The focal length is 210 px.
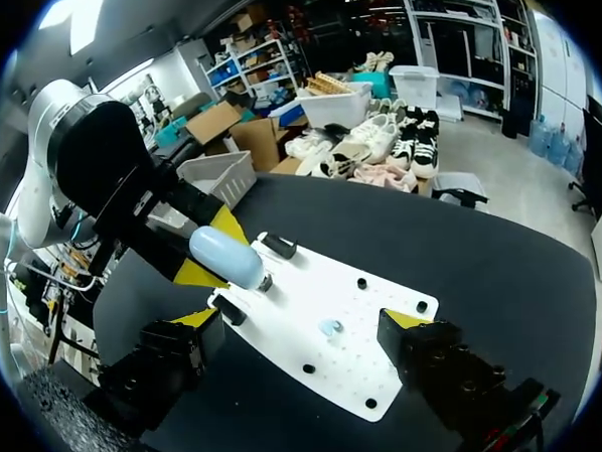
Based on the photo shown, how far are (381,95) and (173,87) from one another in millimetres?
4730

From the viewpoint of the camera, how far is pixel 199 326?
0.075 meters

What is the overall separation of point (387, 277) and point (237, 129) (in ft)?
5.443

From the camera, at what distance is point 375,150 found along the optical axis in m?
0.781

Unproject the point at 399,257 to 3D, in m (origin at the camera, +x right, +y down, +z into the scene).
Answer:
(0.135, 0.042, 0.267)

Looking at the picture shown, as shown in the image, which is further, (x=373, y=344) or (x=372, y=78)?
(x=372, y=78)

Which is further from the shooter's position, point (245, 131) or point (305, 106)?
point (245, 131)

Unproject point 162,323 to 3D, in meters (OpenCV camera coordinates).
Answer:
(-0.057, 0.040, 0.067)

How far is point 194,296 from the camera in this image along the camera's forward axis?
330 mm

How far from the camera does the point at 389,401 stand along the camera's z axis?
14.8cm

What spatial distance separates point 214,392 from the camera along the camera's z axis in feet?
0.682

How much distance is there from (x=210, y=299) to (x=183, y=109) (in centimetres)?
391.3

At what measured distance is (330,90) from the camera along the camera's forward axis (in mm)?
1085

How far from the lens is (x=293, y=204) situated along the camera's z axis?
0.409m

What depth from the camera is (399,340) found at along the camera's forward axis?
7.4cm

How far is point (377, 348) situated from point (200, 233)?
20.7 cm

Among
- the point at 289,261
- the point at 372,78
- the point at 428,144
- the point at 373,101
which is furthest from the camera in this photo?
the point at 372,78

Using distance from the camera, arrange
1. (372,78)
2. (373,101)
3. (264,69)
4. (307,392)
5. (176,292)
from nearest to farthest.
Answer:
(307,392)
(176,292)
(373,101)
(372,78)
(264,69)

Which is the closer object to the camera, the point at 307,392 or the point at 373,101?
the point at 307,392

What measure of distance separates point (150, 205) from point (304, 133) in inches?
75.74

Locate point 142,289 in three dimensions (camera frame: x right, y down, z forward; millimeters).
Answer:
(-384, 149, 392)

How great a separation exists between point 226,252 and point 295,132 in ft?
6.653

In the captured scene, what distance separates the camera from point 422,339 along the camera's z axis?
0.062 metres
